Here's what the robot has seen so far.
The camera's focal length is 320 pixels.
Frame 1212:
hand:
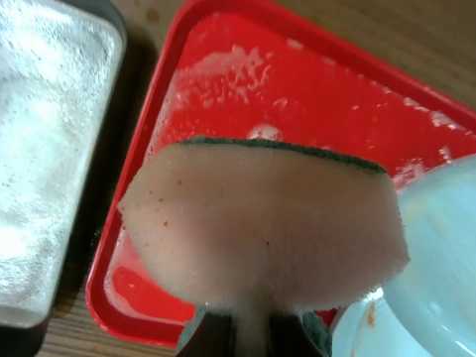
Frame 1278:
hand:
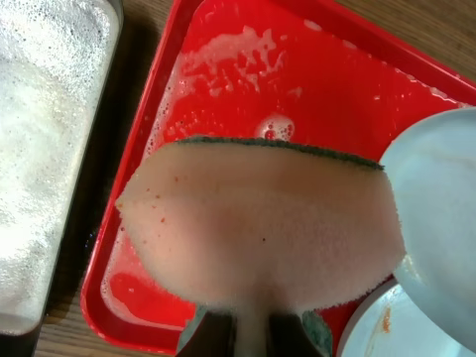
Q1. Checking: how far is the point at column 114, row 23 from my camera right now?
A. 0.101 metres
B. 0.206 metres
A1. B

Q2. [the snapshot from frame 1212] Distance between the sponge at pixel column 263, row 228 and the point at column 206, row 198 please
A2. 0.015 metres

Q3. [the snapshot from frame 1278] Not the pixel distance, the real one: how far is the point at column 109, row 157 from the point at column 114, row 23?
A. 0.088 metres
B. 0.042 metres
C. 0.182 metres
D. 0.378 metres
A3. A

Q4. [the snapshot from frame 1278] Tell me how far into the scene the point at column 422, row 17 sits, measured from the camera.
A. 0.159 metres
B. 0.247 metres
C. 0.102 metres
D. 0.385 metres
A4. B

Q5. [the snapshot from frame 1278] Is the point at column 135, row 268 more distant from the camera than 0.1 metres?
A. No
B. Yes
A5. B

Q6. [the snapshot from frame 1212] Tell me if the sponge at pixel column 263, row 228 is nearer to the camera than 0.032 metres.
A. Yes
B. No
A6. B

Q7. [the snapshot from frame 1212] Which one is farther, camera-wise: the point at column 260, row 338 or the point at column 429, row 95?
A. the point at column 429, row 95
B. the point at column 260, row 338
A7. A

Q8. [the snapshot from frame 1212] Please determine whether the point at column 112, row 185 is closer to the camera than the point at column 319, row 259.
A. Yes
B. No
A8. B

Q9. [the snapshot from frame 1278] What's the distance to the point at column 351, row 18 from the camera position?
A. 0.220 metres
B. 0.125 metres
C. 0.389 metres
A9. A

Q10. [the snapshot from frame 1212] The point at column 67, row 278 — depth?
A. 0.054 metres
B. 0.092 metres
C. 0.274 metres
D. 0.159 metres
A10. C

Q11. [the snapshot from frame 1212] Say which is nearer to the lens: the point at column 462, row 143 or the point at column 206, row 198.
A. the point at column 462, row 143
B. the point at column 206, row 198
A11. B

